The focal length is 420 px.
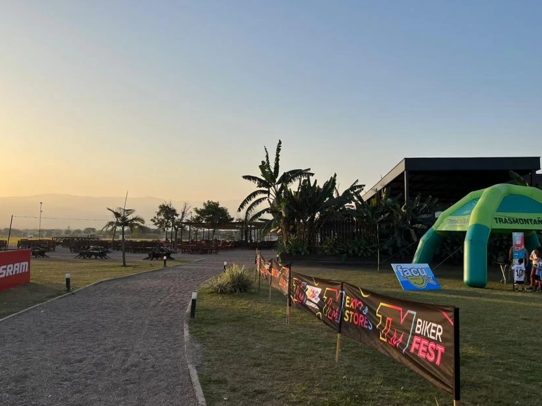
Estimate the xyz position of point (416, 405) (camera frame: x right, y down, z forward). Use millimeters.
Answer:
(1651, 2301, 4762)

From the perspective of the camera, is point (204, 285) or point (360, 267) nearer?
point (204, 285)

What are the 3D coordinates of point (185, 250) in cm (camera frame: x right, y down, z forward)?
(-874, 485, 4272)

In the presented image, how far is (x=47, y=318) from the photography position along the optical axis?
32.4 feet

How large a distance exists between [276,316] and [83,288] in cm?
828

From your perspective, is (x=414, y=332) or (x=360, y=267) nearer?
(x=414, y=332)

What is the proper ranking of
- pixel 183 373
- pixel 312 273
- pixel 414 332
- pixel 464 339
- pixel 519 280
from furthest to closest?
pixel 312 273 → pixel 519 280 → pixel 464 339 → pixel 183 373 → pixel 414 332

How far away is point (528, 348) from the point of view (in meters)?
7.13

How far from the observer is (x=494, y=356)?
6636 mm

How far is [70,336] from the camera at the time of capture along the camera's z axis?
26.8 ft

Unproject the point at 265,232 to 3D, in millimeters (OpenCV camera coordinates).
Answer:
(-369, 1947, 27899)

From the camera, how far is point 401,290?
576 inches

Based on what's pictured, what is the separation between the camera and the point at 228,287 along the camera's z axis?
1359 cm

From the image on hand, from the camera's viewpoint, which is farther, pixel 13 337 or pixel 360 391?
pixel 13 337

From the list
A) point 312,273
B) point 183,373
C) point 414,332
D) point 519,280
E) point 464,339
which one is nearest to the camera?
point 414,332

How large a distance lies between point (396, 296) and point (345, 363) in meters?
7.01

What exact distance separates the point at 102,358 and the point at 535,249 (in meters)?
14.4

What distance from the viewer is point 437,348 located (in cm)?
421

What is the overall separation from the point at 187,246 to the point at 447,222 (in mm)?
29701

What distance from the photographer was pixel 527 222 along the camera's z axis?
50.4 ft

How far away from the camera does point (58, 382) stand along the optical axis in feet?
18.3

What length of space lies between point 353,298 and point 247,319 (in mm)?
3964

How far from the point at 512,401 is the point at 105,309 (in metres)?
9.59
